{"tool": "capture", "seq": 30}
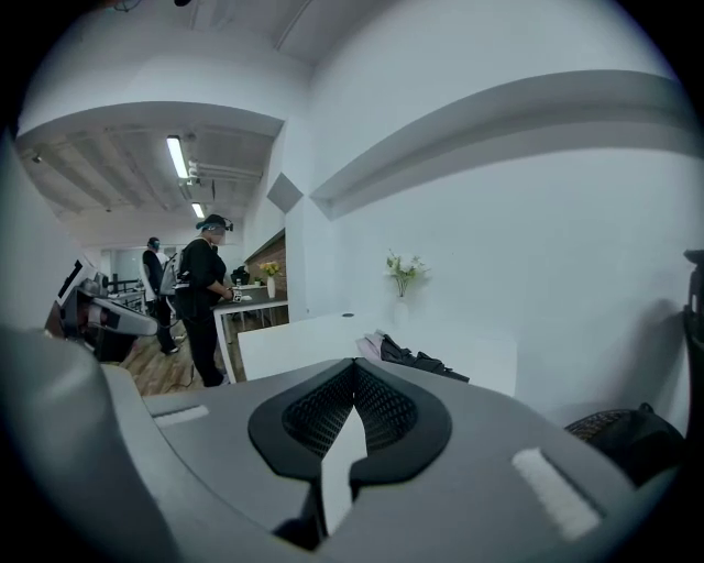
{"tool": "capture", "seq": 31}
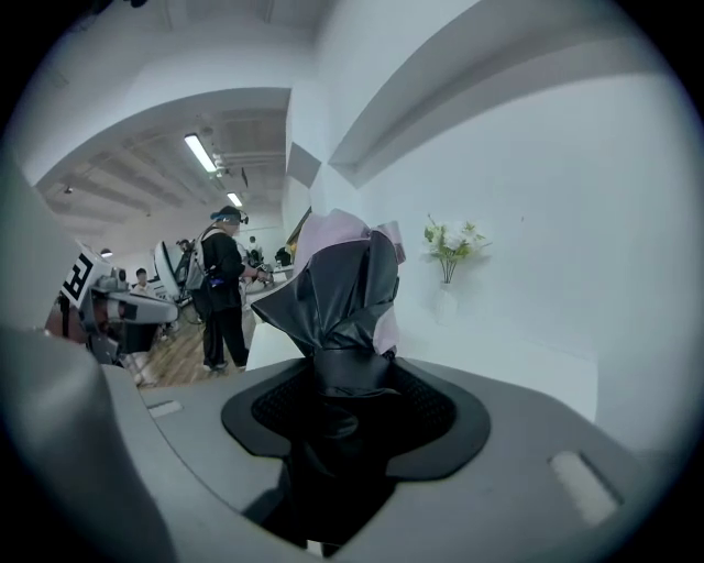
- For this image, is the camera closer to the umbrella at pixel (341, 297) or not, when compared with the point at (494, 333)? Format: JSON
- {"result": true}
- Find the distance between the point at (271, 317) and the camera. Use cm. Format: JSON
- {"result_cm": 10.2}
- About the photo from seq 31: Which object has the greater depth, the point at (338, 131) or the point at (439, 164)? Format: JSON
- {"result": "point at (338, 131)"}
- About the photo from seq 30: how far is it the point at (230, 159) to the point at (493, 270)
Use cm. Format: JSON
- {"result_cm": 405.7}
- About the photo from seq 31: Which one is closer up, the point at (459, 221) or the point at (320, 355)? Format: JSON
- {"result": "point at (320, 355)"}
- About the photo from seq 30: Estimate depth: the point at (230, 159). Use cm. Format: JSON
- {"result_cm": 232.0}
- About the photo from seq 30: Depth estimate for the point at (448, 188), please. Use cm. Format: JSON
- {"result_cm": 49.9}
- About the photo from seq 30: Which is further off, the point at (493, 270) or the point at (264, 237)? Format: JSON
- {"result": "point at (264, 237)"}
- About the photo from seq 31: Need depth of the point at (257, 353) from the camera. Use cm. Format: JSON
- {"result_cm": 39.9}
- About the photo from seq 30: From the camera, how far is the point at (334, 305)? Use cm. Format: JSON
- {"result_cm": 110.0}
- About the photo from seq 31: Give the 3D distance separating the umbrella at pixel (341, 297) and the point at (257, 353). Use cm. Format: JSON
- {"result_cm": 44.0}
